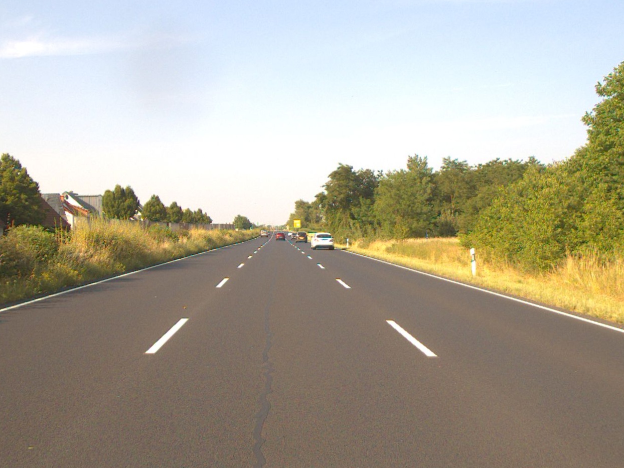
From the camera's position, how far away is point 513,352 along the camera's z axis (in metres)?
10.6

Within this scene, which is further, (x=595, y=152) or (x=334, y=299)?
(x=595, y=152)

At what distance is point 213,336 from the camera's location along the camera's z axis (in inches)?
462

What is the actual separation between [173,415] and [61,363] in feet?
10.3

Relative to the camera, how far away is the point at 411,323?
1356 centimetres

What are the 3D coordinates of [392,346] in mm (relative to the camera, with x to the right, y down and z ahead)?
(1061, 1434, 10805)

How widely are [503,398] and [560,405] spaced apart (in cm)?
51

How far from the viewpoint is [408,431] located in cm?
638

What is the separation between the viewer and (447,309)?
16.0 metres

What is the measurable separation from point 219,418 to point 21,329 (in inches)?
264

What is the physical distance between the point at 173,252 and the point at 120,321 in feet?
101

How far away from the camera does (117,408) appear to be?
7011 mm

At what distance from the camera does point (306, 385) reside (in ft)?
26.8

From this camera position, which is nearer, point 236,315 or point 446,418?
point 446,418

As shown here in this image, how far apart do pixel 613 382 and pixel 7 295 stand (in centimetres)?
1290

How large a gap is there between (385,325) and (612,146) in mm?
34159

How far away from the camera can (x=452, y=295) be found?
19650 mm

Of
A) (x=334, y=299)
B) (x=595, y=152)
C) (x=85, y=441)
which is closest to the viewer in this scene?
(x=85, y=441)

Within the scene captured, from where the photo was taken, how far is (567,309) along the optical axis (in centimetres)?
1657

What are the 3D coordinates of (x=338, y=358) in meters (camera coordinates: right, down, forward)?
(0.32, 1.44, 9.84)

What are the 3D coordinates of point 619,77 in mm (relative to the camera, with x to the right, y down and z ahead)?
(16234, -7895, 43015)

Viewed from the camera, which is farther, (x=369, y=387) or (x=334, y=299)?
(x=334, y=299)

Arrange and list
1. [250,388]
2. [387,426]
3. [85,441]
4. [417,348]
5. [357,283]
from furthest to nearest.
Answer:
[357,283] > [417,348] > [250,388] > [387,426] > [85,441]
